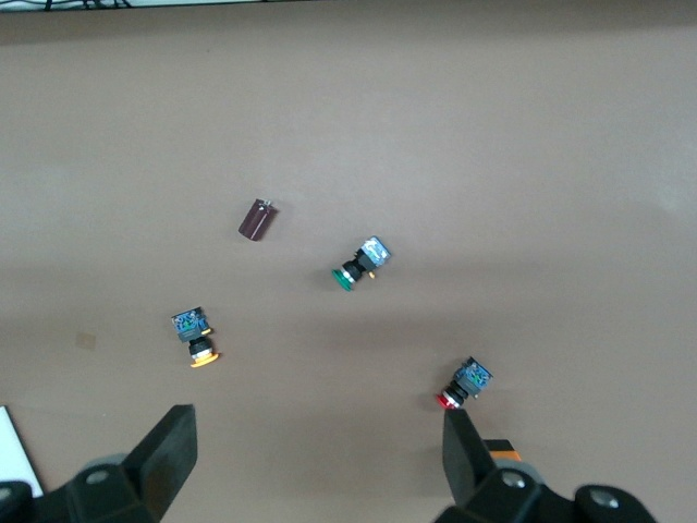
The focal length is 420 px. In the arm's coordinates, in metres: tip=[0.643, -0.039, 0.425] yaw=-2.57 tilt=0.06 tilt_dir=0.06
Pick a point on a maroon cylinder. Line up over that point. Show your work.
Maroon cylinder: at (259, 217)
Going straight down, the gripper lands at: (356, 282)
Gap right in the picture ≈ -0.128 m
Gap up in the picture ≈ 0.088 m
Picture right, in the arm's axes = (cos(yaw), sin(yaw)) = (cos(-2.57), sin(-2.57)) = (-0.841, -0.541)
Picture up, in the arm's axes = (-sin(yaw), cos(yaw)) = (0.541, -0.841)
Move = gap right × picture right + gap up × picture up = -0.128 × (-0.841, -0.541) + 0.088 × (0.541, -0.841) = (0.155, -0.005) m
New position = tip + move = (0.643, -0.039) + (0.155, -0.005) = (0.798, -0.044) m
Distance to move = √(0.155² + (-0.005)²) = 0.155 m
Lined up before the move (within 0.02 m)? 0.155 ≥ 0.02, so no
